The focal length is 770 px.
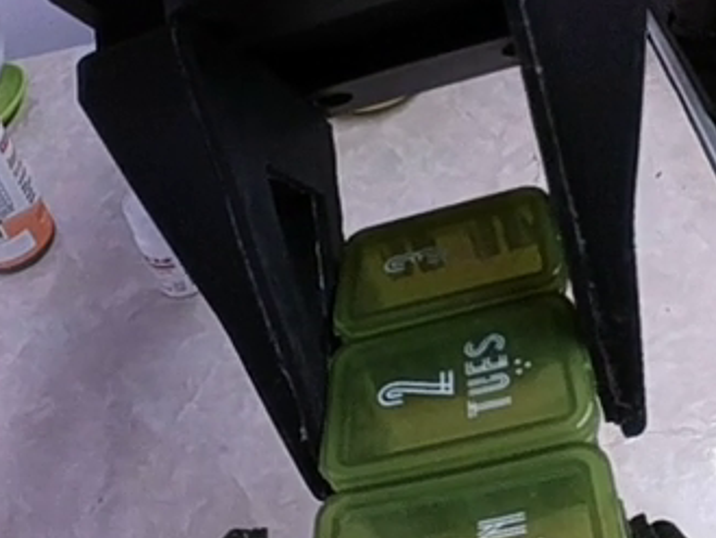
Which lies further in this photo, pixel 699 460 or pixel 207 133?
pixel 699 460

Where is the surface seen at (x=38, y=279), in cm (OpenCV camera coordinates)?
(-19.2, 1.0, 43.7)

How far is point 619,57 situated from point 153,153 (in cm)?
6.5

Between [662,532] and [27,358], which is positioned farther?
[27,358]

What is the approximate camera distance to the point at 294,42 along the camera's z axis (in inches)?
5.24

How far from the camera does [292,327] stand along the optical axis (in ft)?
0.37

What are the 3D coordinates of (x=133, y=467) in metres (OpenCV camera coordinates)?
(-0.102, 0.091, 0.334)

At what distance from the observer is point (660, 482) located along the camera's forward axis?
27.7 cm

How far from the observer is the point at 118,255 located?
1.436ft

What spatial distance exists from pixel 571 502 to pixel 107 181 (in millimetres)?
456

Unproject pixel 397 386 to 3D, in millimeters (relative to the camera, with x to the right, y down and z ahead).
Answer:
(6, 17, 112)

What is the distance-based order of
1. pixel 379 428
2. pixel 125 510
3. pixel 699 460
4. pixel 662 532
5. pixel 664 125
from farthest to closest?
pixel 664 125 → pixel 125 510 → pixel 699 460 → pixel 379 428 → pixel 662 532

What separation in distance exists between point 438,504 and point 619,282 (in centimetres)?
3.8

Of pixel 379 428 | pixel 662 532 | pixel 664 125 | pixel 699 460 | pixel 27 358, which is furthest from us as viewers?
pixel 664 125

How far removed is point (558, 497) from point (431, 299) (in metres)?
0.04

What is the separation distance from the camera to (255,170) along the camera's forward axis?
4.49 inches

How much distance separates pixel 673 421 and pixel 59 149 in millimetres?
448

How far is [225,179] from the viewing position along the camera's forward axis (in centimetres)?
10.6

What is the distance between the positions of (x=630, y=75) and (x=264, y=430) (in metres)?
0.27

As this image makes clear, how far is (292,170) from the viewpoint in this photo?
0.13 meters

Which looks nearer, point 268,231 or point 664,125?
point 268,231

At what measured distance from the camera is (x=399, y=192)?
1.402 feet

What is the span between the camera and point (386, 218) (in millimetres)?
415
